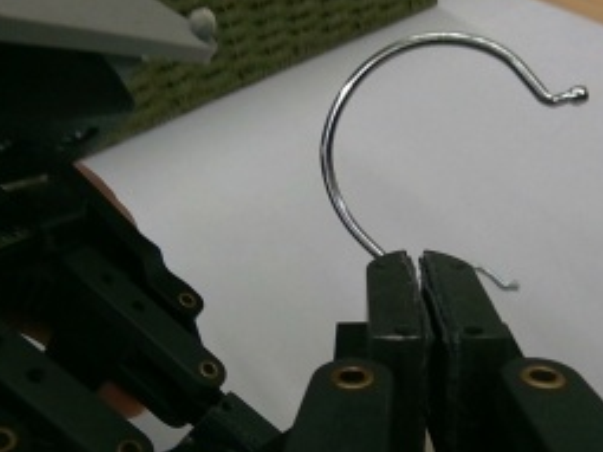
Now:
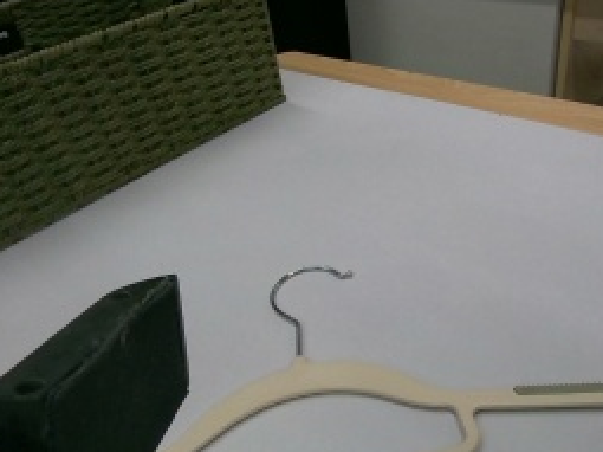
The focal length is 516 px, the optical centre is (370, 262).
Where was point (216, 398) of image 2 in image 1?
hidden
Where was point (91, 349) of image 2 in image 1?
on the gripper
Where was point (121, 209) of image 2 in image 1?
[231, 125]
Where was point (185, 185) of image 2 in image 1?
[307, 106]
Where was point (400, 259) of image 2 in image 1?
[582, 277]
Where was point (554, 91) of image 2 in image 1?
out of view
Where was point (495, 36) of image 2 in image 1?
out of view
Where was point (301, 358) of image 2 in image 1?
hidden
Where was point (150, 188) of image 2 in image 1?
[265, 101]
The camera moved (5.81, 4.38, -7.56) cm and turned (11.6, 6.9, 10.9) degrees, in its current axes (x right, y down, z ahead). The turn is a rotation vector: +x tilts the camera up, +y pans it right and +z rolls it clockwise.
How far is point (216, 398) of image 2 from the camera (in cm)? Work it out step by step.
Match in image 1: hidden, so can't triangulate
Depth ≈ 26.5 cm
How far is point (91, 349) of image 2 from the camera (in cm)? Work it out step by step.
Match in image 1: it moves with the camera, so can't triangulate
Depth ≈ 6.6 cm
